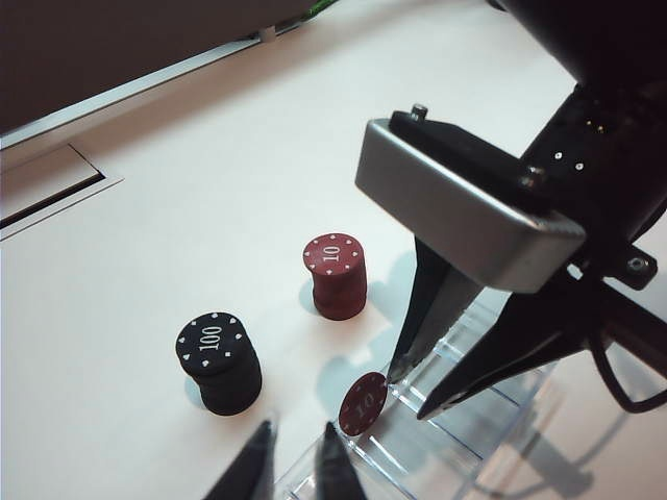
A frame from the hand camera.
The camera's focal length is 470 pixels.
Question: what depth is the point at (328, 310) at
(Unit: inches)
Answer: 13.1 in

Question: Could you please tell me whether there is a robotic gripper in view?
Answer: Yes, there is.

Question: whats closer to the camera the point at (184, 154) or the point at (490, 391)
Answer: the point at (490, 391)

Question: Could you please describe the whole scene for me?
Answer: A stack of black poker chips and a stack of red ones stand on a white tabletop. Nearby, a black and silver robot arm reaches over a clear plastic tray with a single red chip at its edge. The dark tips of another gripper show at the bottom of the view.

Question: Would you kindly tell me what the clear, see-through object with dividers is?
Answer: A clear plastic chip tray.

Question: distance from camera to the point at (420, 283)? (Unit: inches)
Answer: 8.6 in

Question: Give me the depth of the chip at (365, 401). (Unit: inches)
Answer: 10.6 in

